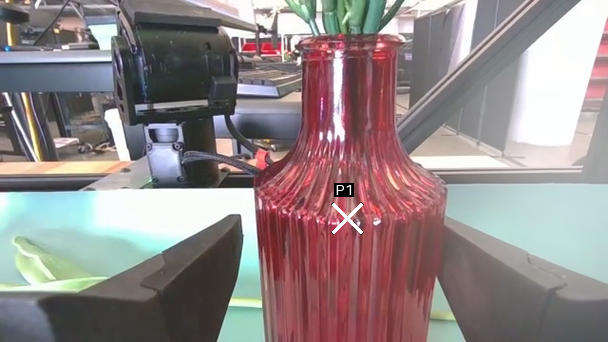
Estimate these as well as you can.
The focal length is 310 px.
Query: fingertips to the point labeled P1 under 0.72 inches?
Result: nope
